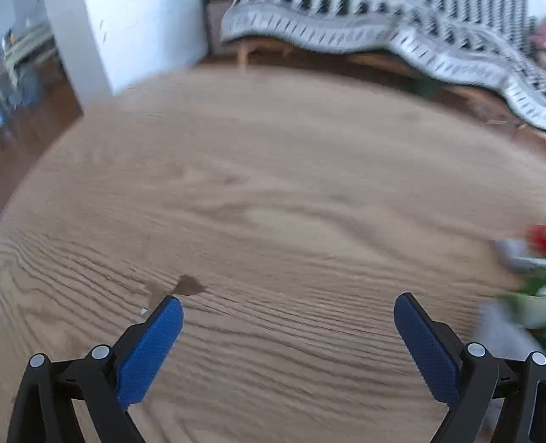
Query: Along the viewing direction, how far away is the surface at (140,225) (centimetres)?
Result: Around 17.8 centimetres
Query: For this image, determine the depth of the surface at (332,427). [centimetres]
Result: Around 10.2 centimetres
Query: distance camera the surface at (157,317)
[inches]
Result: Around 3.5 inches
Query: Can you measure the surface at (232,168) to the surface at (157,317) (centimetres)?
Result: Around 14.0 centimetres
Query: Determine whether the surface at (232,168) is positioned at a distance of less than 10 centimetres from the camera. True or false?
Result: False
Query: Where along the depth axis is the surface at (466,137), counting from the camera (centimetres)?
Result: Around 22.7 centimetres
